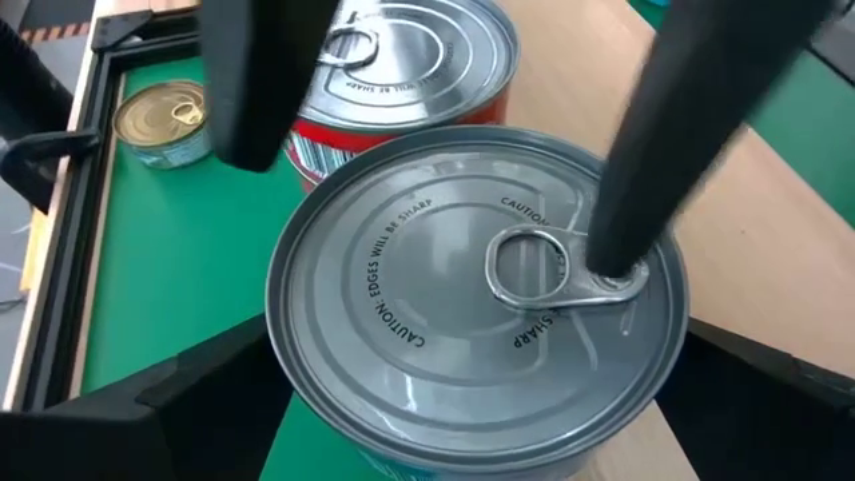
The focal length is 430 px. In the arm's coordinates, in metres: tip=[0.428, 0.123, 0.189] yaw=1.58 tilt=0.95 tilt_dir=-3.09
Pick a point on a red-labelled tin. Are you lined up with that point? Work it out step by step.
Red-labelled tin: at (333, 144)
Where the gripper would land if it went straight down: (471, 320)
Offset right in the image ≈ -0.038 m
Offset up in the image ≈ 0.050 m
Image right, in the arm's axes = (cos(yaw), sin(yaw)) = (cos(1.58), sin(1.58)) = (-0.009, 1.000)
Image up, in the arm's axes = (-sin(yaw), cos(yaw)) = (-1.000, -0.009)
Move = offset right × image right + offset up × image up = -0.038 × (-0.009, 1.000) + 0.050 × (-1.000, -0.009) = (-0.050, -0.038) m
New position = tip + move = (0.428, 0.123) + (-0.050, -0.038) = (0.378, 0.085) m
Length of the move = √((-0.050)² + (-0.038)²) = 0.063 m
Lined up (within 0.02 m)? 0.063 ≥ 0.02, so no
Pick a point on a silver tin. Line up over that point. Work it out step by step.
Silver tin: at (453, 321)
Where the gripper would land if it went straight down: (471, 320)
Offset right in the image ≈ -0.004 m
Offset up in the image ≈ -0.013 m
Image right, in the arm's axes = (cos(yaw), sin(yaw)) = (cos(1.58), sin(1.58)) = (-0.009, 1.000)
Image up, in the arm's axes = (-sin(yaw), cos(yaw)) = (-1.000, -0.009)
Move = offset right × image right + offset up × image up = -0.004 × (-0.009, 1.000) + (-0.013) × (-1.000, -0.009) = (0.013, -0.004) m
New position = tip + move = (0.428, 0.123) + (0.013, -0.004) = (0.441, 0.119) m
Length of the move = √(0.013² + (-0.004)²) = 0.014 m
Already lined up (within 0.02 m)? 0.014 < 0.02, so yes
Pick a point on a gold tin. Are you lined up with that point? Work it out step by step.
Gold tin: at (162, 120)
Where the gripper would land if it went straight down: (471, 320)
Offset right in the image ≈ -0.263 m
Offset up in the image ≈ 0.265 m
Image right, in the arm's axes = (cos(yaw), sin(yaw)) = (cos(1.58), sin(1.58)) = (-0.009, 1.000)
Image up, in the arm's axes = (-sin(yaw), cos(yaw)) = (-1.000, -0.009)
Move = offset right × image right + offset up × image up = -0.263 × (-0.009, 1.000) + 0.265 × (-1.000, -0.009) = (-0.263, -0.265) m
New position = tip + move = (0.428, 0.123) + (-0.263, -0.265) = (0.165, -0.142) m
Length of the move = √((-0.263)² + (-0.265)²) = 0.373 m
Lined up (within 0.02 m)? 0.373 ≥ 0.02, so no
